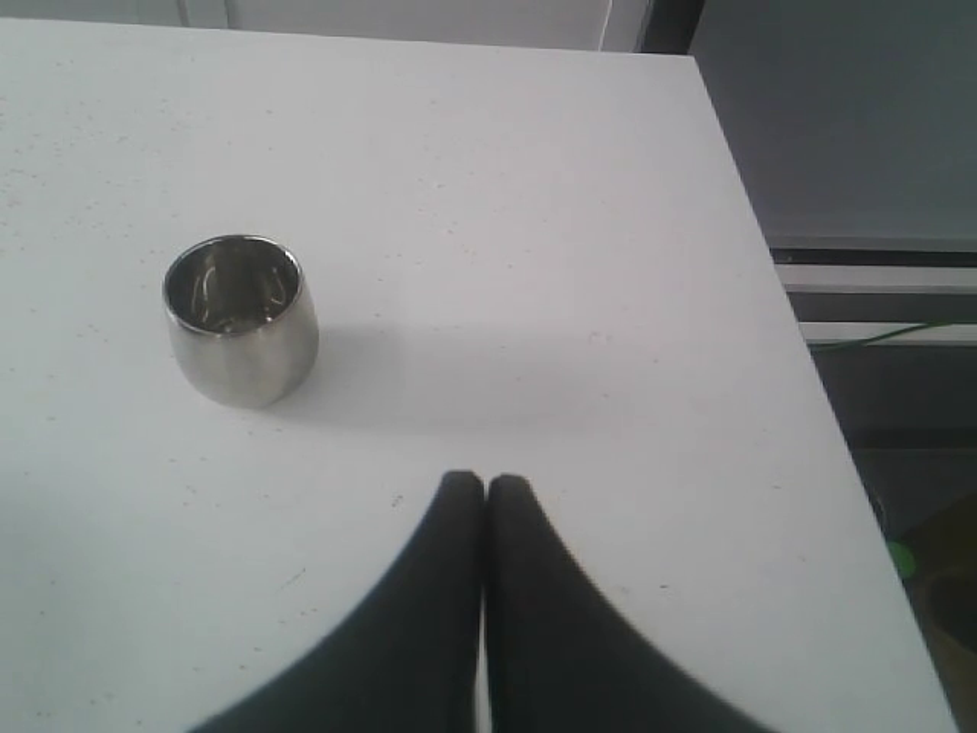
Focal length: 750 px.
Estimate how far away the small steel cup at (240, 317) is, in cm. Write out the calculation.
Actual size ~ 9.2 cm
Opposite edges: (224, 236), (258, 406)
Size in pixels = sqrt((258 - 224)**2 + (406 - 236)**2) = 173 px
Depth = focal length * actual size / size in pixels = 750 * 9.2 / 173 = 39.9 cm
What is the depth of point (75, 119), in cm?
55.8
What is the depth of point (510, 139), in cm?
58.6
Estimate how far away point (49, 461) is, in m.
0.40
